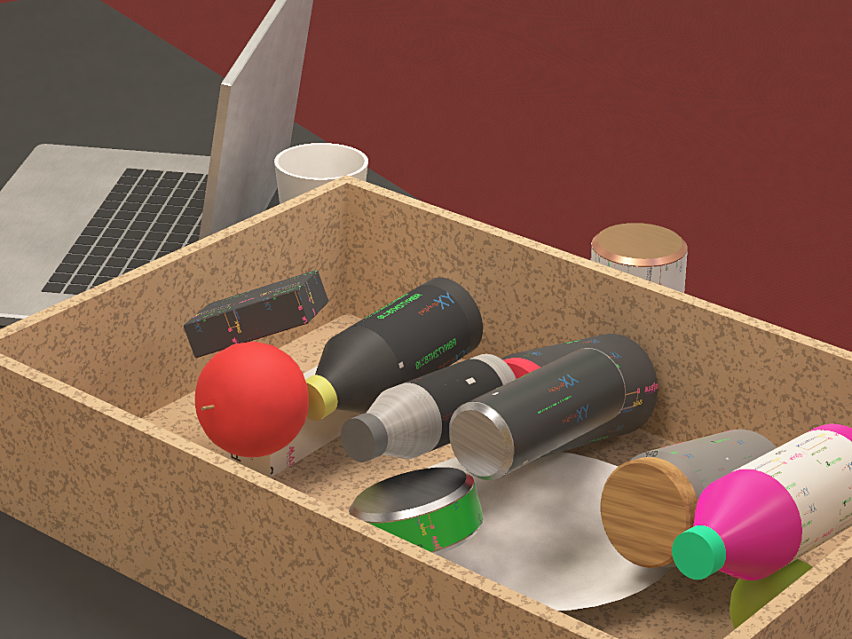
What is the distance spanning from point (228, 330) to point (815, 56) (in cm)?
305.7

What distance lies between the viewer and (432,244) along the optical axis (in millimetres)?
1792

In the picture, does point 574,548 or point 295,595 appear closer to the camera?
point 295,595

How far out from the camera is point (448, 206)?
149.75 inches

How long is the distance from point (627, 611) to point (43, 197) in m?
0.795

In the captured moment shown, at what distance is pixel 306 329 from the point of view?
184.7 cm

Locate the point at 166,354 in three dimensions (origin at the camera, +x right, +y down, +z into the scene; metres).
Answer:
(-0.196, 0.026, 1.721)

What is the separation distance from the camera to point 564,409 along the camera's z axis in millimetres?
1499

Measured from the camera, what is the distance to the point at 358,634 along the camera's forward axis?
1.396 m

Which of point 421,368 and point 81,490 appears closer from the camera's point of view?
point 81,490

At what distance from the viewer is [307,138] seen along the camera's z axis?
2227 millimetres

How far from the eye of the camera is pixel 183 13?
4.640m

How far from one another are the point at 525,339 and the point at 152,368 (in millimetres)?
288

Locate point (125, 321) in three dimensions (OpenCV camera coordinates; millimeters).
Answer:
(-220, 2, 1674)

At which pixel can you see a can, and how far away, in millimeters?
(423, 508), 1464 millimeters

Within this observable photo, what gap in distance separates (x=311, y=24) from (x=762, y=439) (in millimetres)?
3167

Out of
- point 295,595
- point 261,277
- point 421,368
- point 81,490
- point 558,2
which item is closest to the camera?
point 295,595

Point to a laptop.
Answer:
(151, 195)

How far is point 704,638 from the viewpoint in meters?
1.474
